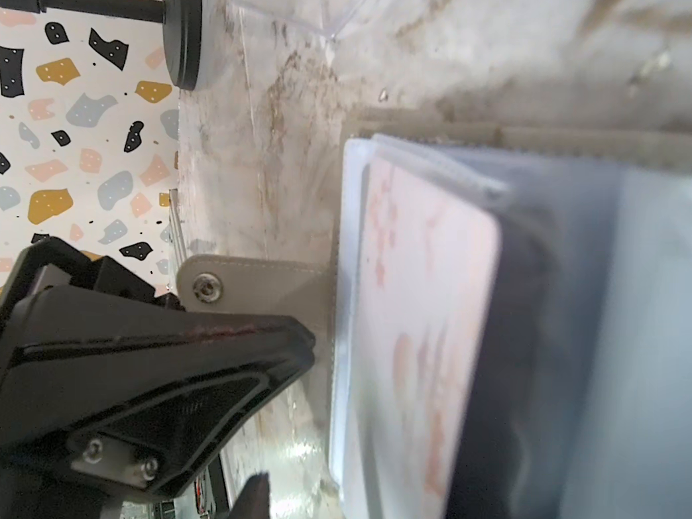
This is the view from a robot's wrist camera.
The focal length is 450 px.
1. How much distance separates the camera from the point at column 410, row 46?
0.100 meters
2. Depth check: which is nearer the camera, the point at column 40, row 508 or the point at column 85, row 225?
the point at column 40, row 508
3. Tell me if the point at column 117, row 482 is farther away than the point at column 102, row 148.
nope
